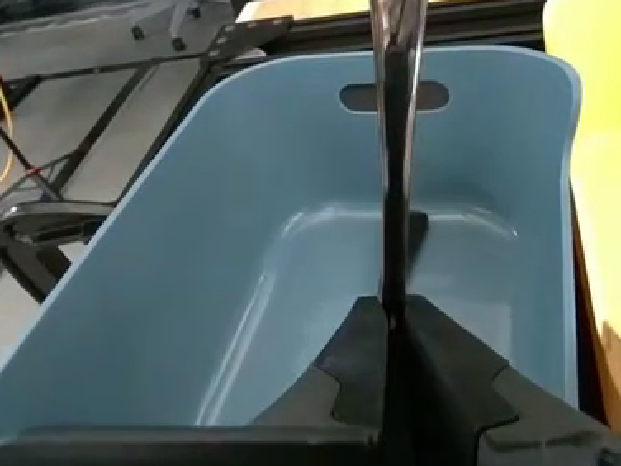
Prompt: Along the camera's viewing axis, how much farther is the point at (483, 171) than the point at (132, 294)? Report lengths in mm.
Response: Approximately 51mm

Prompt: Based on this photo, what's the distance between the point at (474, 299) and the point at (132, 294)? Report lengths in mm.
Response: Approximately 127mm

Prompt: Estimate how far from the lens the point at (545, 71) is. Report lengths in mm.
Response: Approximately 185mm

